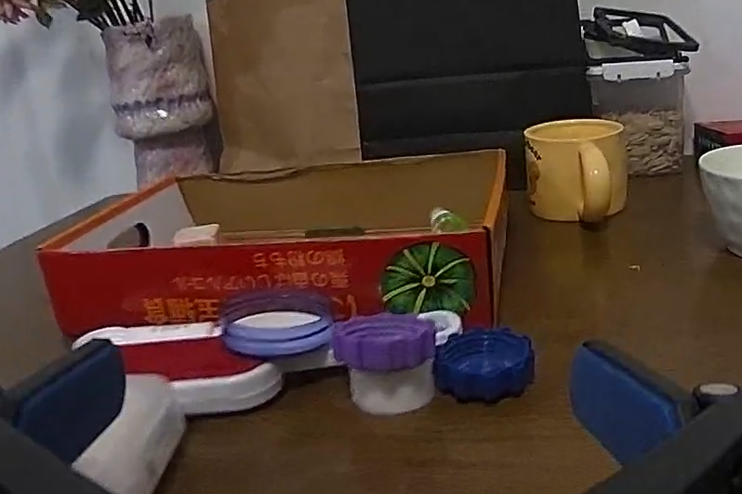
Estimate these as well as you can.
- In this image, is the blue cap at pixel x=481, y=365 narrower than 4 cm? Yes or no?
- No
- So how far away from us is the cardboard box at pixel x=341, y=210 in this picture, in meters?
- 0.646 m
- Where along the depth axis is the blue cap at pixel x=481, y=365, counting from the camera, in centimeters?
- 33.7 cm
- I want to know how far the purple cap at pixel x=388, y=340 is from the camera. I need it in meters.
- 0.327 m
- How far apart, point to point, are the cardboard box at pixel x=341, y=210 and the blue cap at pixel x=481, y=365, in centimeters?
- 32.5 cm
